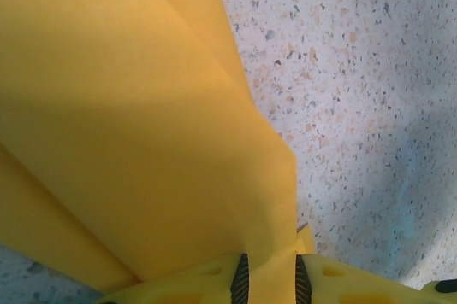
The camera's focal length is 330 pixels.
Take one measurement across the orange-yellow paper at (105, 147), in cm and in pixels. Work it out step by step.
Physical size ≈ 6.6 cm
Edges: (7, 149), (284, 144)
Size in pixels = √((284 − 7)² + (149 − 144)²) = 277 px
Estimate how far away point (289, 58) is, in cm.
10.2
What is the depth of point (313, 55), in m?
0.109
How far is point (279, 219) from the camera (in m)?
0.101
